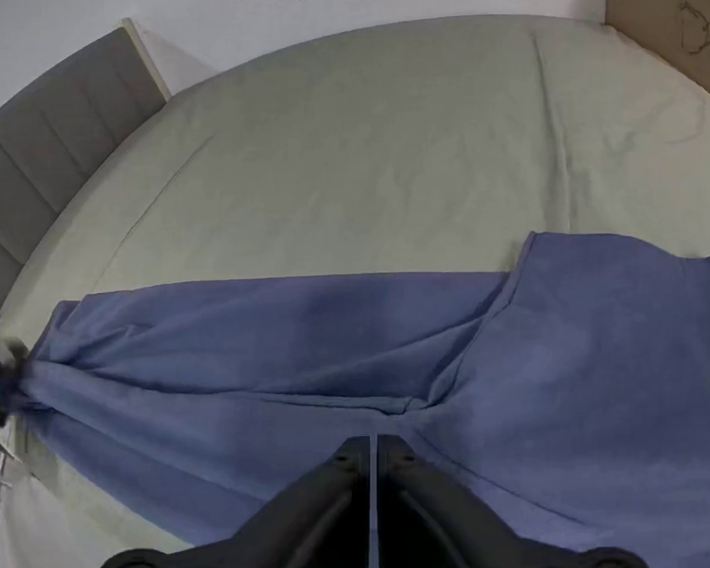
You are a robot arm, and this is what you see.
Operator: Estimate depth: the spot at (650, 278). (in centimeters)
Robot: That's 15 cm.
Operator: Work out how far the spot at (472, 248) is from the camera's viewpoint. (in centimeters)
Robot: Depth: 21 cm.
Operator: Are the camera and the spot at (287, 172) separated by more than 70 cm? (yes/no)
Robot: no
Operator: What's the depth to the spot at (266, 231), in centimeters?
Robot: It's 29 cm away.
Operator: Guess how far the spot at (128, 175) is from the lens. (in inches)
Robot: Roughly 22 in.
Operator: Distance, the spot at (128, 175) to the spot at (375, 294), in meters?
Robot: I'd say 0.63 m.
